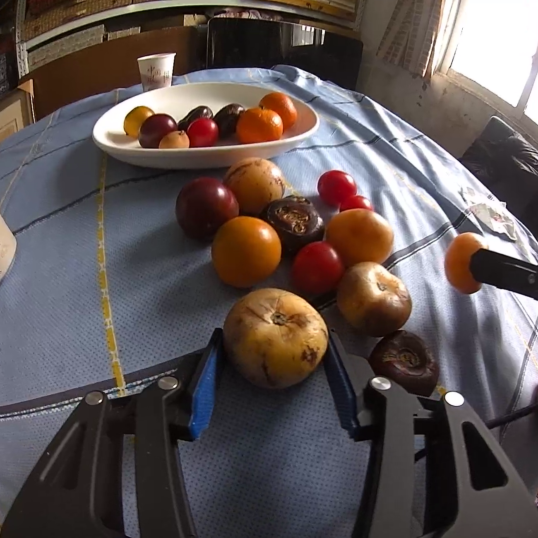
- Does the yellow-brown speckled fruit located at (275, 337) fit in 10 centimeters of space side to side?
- Yes.
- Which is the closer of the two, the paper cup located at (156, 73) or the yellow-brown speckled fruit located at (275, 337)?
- The yellow-brown speckled fruit, I think.
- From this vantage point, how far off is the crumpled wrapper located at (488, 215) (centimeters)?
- It's roughly 24.0 centimeters from the lens.
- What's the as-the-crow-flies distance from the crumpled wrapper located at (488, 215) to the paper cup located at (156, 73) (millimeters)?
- Straight line: 566 millimeters.
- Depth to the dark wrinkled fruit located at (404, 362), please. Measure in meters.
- Roughly 0.110 meters.
